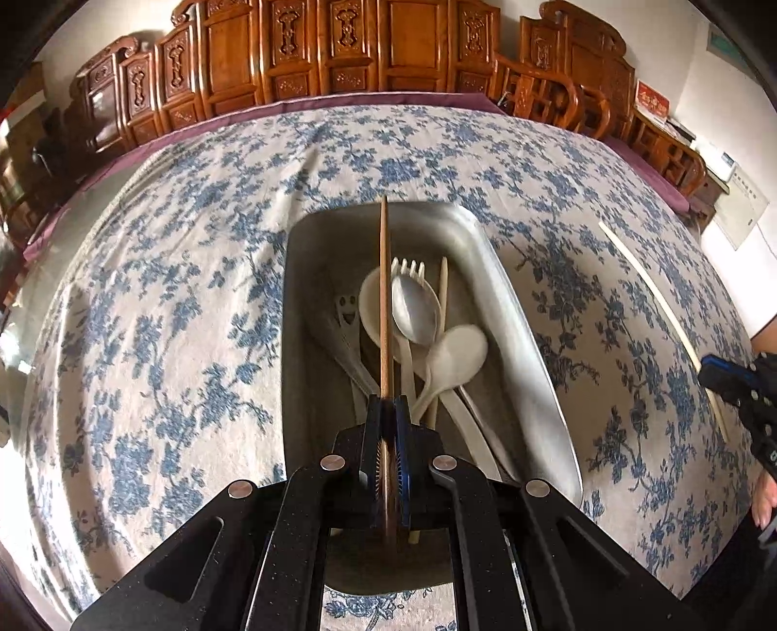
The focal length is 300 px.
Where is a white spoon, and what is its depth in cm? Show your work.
Position in the image: (457, 356)
Edge pixels: (426, 356), (458, 386)
Span in the image = √((458 - 426)² + (386 - 356)²) = 44 px
Actual span ≈ 2.4 cm
Depth = focal length · actual span / span in the image = 300 · 2.4 / 44 = 16.4 cm
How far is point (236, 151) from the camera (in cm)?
35.0
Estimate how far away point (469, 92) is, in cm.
87.1
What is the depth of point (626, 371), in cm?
18.3
